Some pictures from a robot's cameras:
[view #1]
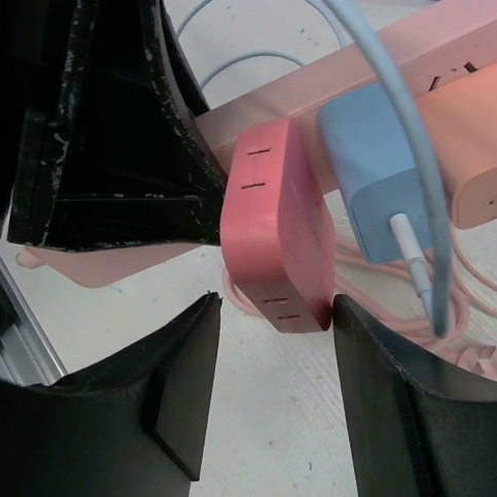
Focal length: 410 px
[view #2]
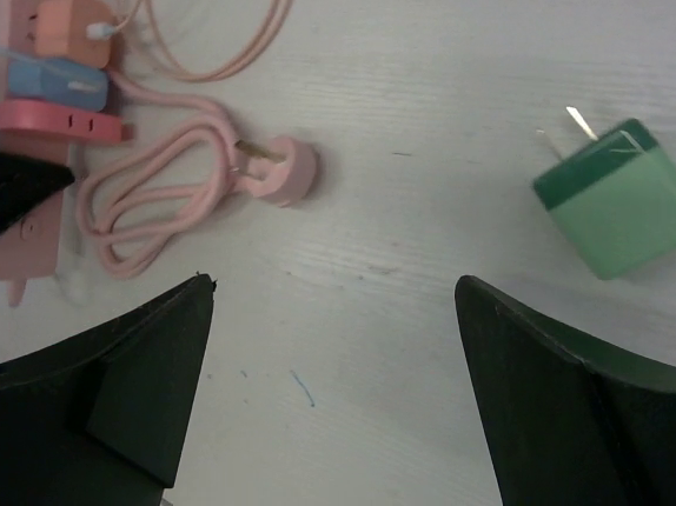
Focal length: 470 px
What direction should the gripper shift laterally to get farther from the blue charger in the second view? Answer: right
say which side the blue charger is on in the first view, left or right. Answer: right
